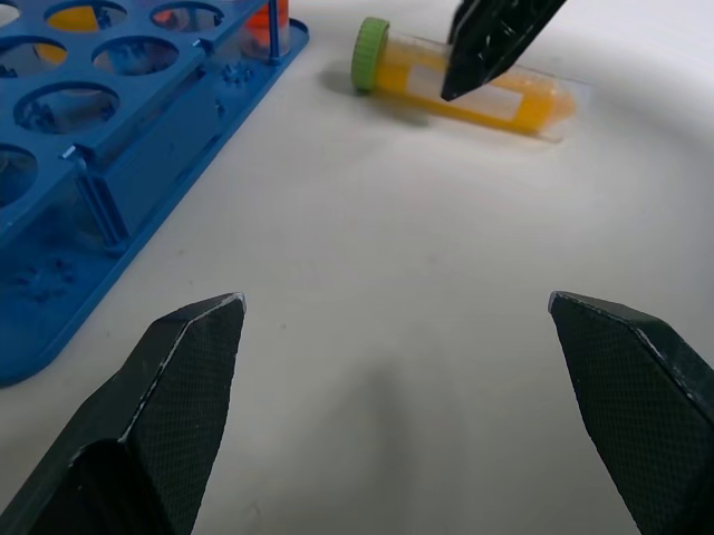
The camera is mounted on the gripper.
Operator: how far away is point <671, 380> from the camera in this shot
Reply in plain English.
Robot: About 6 centimeters from the camera.
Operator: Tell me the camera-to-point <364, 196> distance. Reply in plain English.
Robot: Close to 18 centimeters.
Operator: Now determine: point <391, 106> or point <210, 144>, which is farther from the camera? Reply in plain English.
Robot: My answer is point <391, 106>.
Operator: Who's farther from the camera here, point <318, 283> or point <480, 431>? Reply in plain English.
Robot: Point <318, 283>, I'd say.
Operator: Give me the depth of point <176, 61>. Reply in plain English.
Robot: 15 centimeters from the camera.
